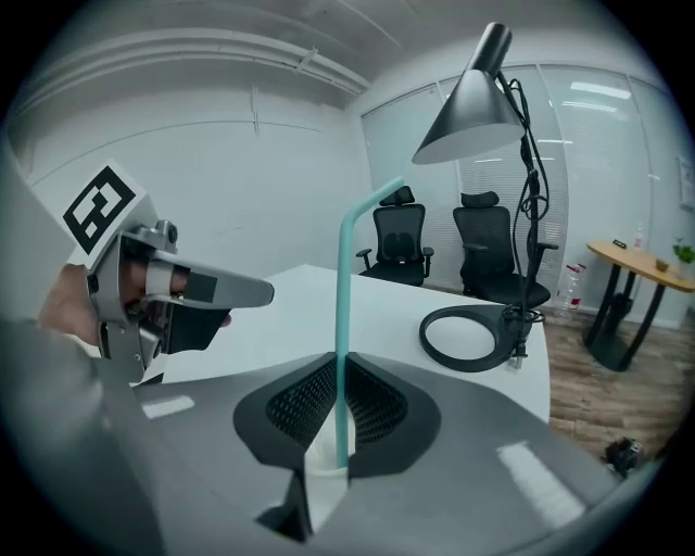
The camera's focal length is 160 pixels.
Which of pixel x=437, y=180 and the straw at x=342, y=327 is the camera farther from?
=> pixel x=437, y=180
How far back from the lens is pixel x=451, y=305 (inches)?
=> 11.9
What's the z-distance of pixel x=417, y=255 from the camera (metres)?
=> 1.472
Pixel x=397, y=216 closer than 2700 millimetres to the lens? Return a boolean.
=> true
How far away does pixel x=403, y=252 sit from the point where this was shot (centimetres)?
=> 152.3
